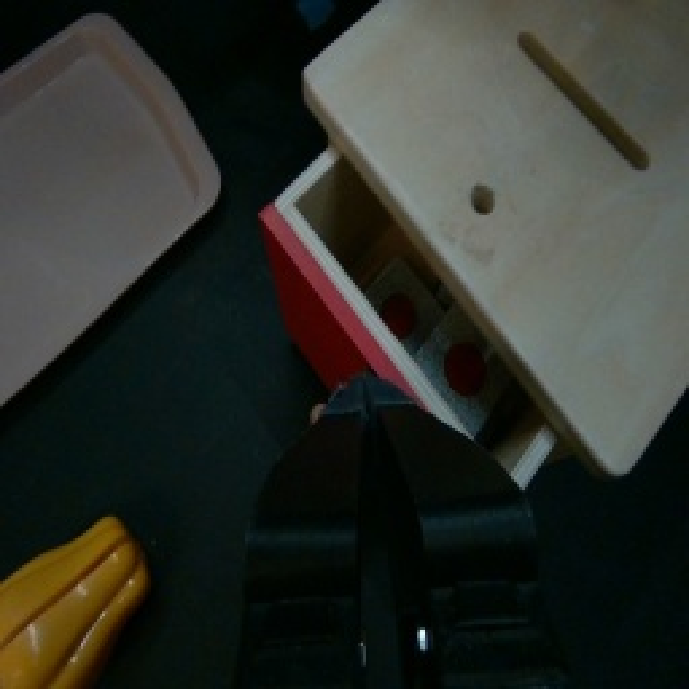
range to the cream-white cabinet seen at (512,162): 0.15 metres
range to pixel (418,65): 0.16 metres
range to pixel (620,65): 0.17 metres
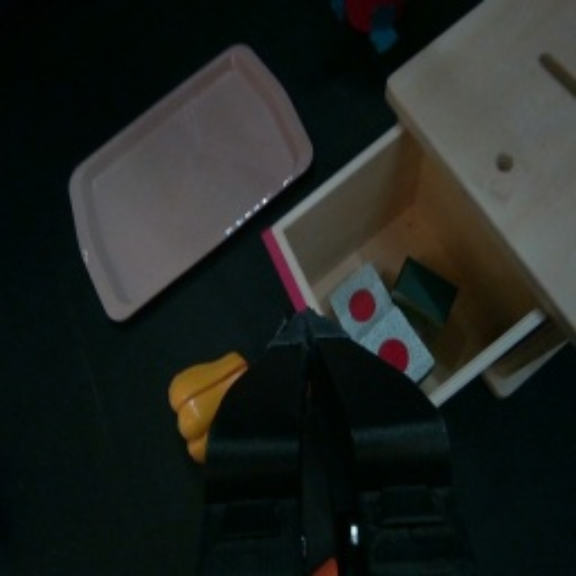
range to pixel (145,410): 0.30 metres
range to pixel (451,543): 0.07 metres
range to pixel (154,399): 0.30 metres
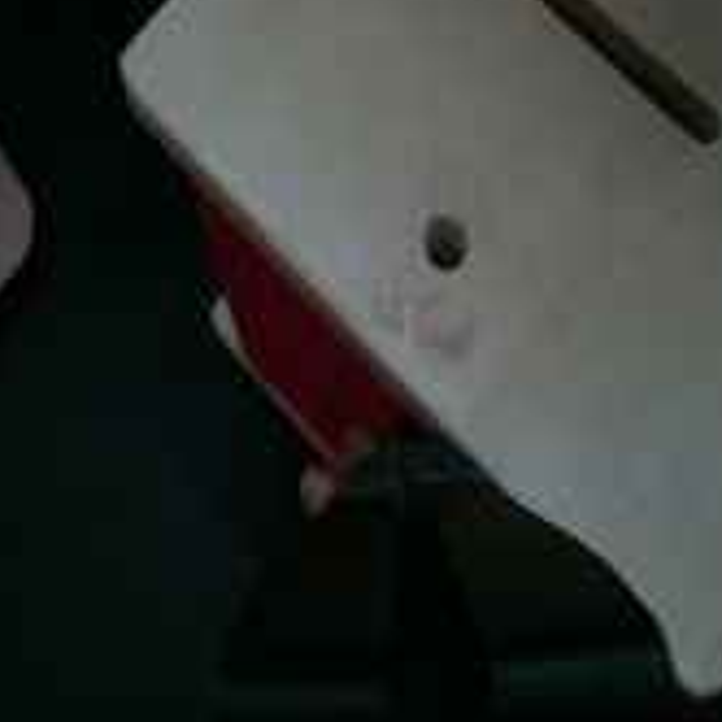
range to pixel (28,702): 0.22 metres
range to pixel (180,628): 0.23 metres
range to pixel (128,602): 0.23 metres
